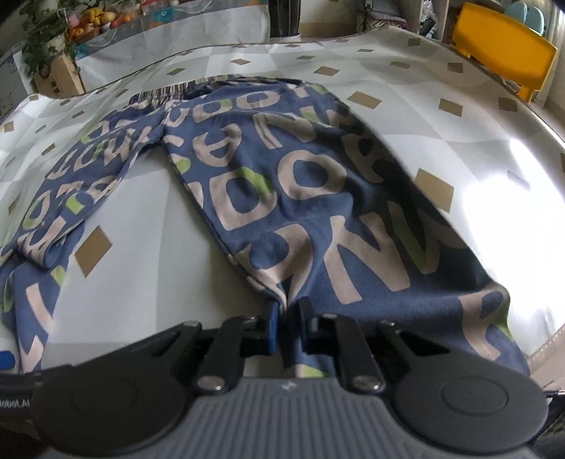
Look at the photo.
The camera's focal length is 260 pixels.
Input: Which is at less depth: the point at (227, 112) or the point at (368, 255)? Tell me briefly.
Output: The nearer one is the point at (368, 255).
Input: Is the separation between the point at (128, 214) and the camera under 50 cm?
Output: Yep.
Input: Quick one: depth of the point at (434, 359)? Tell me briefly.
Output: Roughly 6.0 cm from the viewpoint.
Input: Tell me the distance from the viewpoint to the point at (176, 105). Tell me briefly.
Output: Roughly 35.1 cm.
